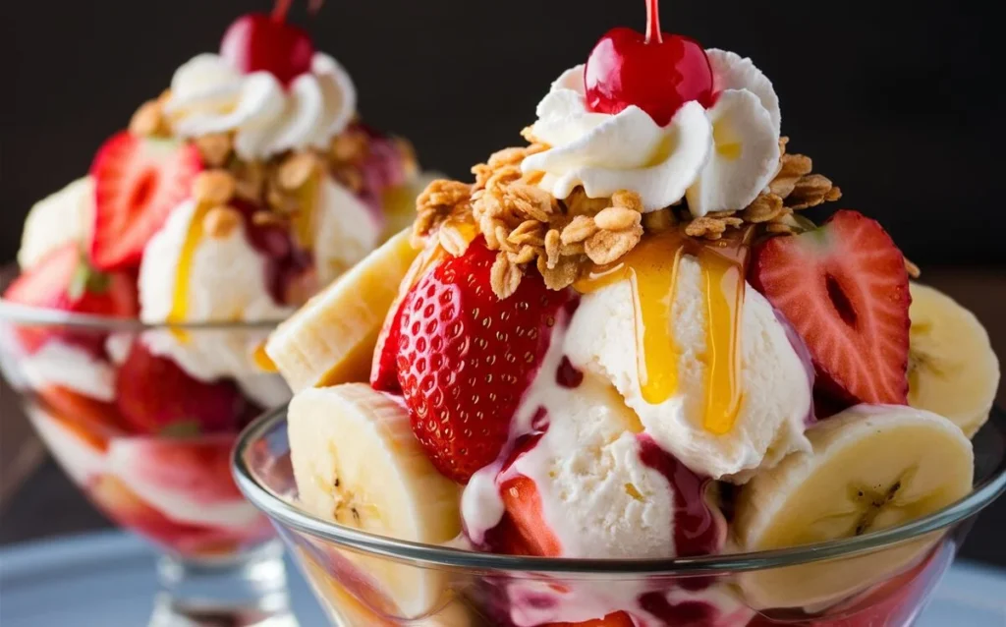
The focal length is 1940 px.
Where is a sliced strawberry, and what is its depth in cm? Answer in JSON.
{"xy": [471, 359], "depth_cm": 29.4}
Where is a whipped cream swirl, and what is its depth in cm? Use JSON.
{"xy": [666, 152], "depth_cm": 30.7}
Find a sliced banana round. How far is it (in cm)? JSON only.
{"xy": [374, 484], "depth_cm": 29.9}
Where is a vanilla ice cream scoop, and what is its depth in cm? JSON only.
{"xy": [594, 473], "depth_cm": 28.6}
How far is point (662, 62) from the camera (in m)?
0.306
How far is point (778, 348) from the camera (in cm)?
29.0
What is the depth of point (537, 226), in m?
0.301
